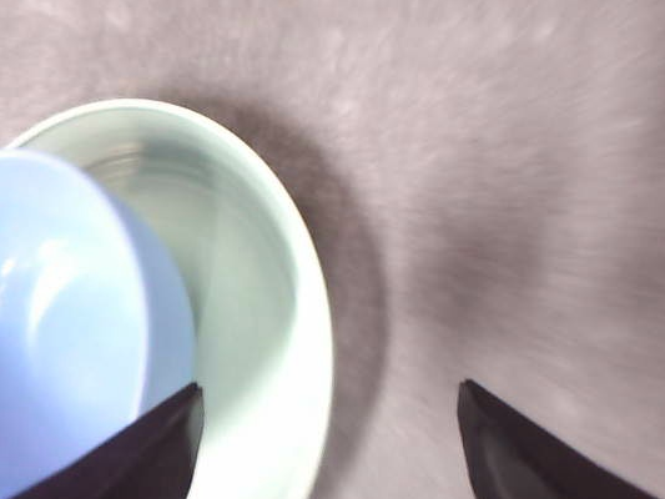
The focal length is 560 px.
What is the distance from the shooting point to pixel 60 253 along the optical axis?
22.5cm

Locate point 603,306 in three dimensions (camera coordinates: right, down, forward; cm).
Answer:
(8.0, 1.7, 16.8)

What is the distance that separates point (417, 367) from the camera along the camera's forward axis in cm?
18.5

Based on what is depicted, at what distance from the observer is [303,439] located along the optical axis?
0.603 ft

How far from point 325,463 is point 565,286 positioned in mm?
98

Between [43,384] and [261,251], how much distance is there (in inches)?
4.23

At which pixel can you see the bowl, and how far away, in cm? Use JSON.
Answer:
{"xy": [33, 343], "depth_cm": 23.0}

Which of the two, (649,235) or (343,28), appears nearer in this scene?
(649,235)

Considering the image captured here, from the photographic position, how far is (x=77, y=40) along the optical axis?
27.1 cm

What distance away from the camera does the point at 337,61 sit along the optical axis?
215mm

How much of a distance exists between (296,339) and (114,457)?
0.355ft

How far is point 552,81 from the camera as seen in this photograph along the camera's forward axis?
184mm

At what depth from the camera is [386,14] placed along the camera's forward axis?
0.21 m

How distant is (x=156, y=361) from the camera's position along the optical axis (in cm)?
16.0

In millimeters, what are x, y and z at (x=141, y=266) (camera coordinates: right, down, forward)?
(-55, 5, 163)

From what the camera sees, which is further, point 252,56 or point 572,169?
point 252,56

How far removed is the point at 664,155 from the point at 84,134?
0.21 meters

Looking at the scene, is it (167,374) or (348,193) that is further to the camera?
(348,193)

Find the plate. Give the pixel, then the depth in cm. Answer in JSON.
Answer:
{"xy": [275, 329], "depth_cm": 19.9}
